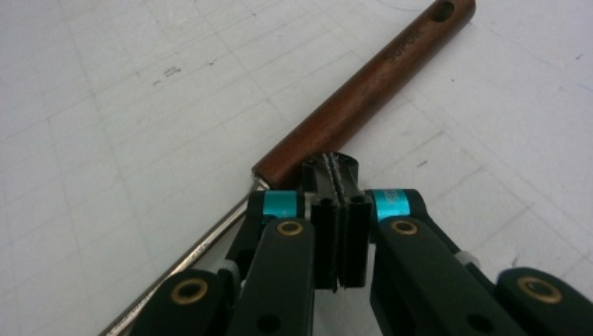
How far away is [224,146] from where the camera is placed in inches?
4.94

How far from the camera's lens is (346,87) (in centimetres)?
12.1

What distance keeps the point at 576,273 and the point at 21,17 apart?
309 mm

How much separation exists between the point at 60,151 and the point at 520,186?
0.613ft

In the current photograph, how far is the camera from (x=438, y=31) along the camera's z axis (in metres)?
0.13

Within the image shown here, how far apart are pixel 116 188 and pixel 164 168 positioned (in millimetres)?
21

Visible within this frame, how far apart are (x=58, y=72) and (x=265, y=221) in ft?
0.54

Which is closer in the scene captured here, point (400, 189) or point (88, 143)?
point (400, 189)

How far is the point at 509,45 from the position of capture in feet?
0.44

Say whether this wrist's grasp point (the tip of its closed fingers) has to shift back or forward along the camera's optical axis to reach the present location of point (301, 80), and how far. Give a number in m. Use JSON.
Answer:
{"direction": "forward", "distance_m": 0.026}

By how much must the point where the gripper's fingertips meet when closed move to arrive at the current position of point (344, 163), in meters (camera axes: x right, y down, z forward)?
(0.006, -0.008, -0.020)

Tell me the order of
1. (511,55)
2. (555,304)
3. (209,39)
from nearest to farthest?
(555,304), (511,55), (209,39)

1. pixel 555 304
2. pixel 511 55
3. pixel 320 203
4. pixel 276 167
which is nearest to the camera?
pixel 555 304

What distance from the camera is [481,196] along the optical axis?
4.00 inches

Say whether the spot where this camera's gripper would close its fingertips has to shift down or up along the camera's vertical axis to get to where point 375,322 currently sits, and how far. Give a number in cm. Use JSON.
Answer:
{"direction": "down", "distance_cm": 4.0}

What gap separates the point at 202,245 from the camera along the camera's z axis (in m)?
0.11

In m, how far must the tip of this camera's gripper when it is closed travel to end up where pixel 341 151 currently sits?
0.02

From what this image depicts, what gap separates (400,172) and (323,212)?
48 millimetres

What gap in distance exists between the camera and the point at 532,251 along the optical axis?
9.3cm

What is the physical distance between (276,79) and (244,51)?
0.090 ft

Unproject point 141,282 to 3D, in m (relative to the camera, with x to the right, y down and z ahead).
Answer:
(-0.052, 0.039, 0.102)

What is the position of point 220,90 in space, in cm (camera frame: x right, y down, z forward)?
(-3.5, -3.6, 14.2)

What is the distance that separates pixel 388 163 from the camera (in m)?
0.11

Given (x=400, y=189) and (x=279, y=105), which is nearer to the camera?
(x=400, y=189)

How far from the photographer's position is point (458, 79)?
128mm

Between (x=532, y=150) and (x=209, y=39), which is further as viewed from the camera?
(x=209, y=39)

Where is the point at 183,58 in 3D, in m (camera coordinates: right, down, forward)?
(-0.058, -0.056, 0.156)
